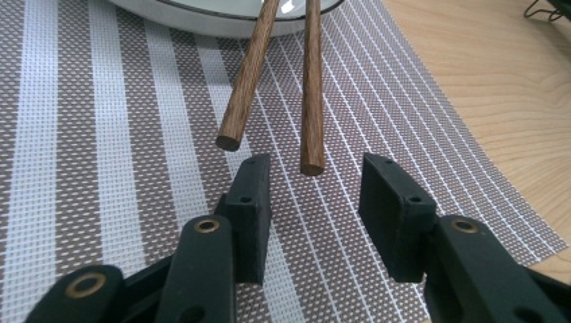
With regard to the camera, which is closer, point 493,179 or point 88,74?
point 88,74

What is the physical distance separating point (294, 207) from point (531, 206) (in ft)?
0.509

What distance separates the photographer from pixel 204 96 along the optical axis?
132 mm

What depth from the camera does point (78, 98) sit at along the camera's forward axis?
0.111 meters

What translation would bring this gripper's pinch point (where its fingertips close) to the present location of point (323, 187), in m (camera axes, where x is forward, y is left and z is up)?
(0.016, -0.007, -0.004)

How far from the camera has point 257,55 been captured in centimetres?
8.7

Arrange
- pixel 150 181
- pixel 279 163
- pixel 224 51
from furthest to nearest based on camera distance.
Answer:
pixel 224 51 > pixel 279 163 > pixel 150 181

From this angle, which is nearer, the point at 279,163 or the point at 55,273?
the point at 55,273

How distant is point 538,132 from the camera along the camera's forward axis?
0.226 m

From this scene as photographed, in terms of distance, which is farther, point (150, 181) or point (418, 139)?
point (418, 139)

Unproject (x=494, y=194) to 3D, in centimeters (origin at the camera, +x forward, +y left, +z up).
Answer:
(16.8, -12.1, -1.9)

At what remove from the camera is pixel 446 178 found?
0.161 meters

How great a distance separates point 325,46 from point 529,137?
17.1 centimetres

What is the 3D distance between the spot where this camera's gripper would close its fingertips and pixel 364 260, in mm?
40

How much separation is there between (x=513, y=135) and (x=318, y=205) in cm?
17.9

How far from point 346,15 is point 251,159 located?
0.173 metres

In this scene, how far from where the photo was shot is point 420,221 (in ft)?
0.232

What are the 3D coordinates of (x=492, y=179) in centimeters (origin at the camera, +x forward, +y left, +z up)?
(17.4, -12.4, -1.1)

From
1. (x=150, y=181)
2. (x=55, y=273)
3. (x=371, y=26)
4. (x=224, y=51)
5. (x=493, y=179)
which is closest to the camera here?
(x=55, y=273)

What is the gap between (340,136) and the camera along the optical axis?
0.489 feet

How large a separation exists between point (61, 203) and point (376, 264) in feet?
0.378

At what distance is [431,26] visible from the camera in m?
0.258

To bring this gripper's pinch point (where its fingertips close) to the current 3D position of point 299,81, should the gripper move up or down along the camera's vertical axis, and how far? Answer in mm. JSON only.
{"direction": "up", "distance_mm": 51}

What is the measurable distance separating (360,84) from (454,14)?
0.642 feet

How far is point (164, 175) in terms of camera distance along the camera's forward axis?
0.108 meters

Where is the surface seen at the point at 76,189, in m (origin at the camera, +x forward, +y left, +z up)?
(0.095, 0.069, -0.009)

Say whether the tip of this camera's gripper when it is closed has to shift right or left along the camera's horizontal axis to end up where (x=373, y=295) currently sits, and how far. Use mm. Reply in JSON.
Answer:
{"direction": "right", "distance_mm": 24}
